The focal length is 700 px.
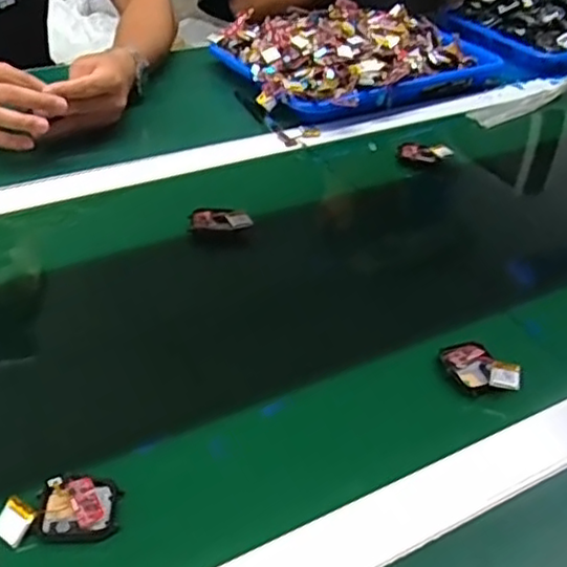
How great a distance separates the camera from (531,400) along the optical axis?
0.49 metres

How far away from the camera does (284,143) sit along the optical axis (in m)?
0.77

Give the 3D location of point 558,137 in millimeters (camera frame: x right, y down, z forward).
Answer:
(838, -445, 2161)

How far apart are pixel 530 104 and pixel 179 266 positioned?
75.4 centimetres

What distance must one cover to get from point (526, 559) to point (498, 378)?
0.14 m

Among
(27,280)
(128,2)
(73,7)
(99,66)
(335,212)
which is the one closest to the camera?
(99,66)

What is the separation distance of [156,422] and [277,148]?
2.964 ft

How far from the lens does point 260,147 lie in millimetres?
767

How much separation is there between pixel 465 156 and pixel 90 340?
4.881ft

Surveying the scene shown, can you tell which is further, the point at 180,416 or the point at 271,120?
the point at 180,416

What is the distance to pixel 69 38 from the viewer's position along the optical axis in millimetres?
2124

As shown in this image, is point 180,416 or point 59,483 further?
point 180,416

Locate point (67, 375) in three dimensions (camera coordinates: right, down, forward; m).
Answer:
(-0.433, 0.185, 1.408)

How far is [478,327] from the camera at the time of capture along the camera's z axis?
0.54 m

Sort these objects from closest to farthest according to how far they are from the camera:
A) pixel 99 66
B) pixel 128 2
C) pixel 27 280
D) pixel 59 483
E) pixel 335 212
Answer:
pixel 59 483 < pixel 99 66 < pixel 128 2 < pixel 27 280 < pixel 335 212

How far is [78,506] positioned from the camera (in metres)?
0.40

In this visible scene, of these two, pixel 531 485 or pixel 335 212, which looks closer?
pixel 531 485

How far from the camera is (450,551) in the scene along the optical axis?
0.39m

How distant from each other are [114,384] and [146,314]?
0.17m

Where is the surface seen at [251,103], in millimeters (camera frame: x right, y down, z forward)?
(-38, -212, 824)

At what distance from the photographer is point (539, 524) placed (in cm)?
41.3

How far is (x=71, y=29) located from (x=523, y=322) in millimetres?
1950

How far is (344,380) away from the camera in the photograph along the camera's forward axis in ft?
1.61
